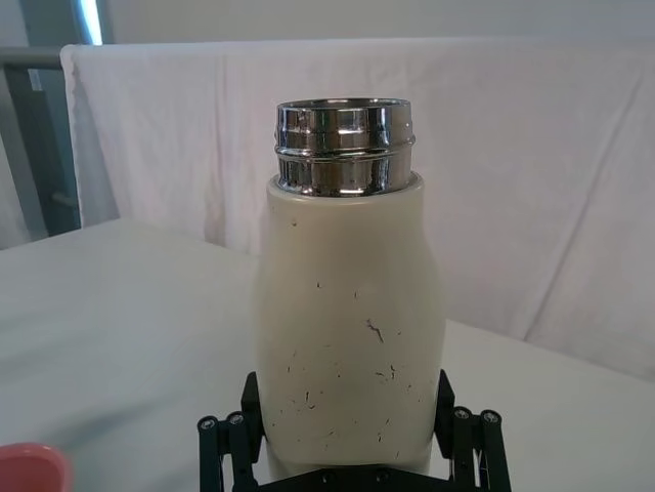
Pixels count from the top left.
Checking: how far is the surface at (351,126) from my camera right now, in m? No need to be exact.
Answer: 0.11
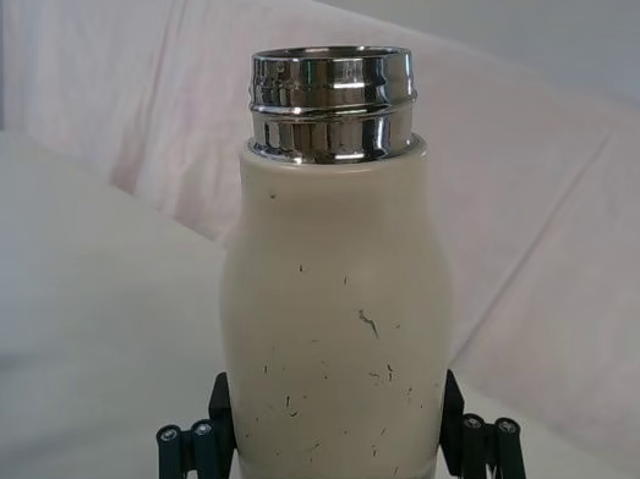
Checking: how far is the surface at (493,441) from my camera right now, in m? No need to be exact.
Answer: 0.15
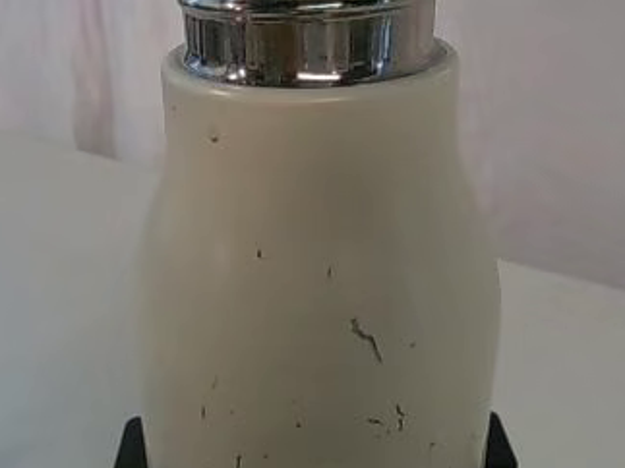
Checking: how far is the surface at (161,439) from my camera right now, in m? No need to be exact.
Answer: 0.14
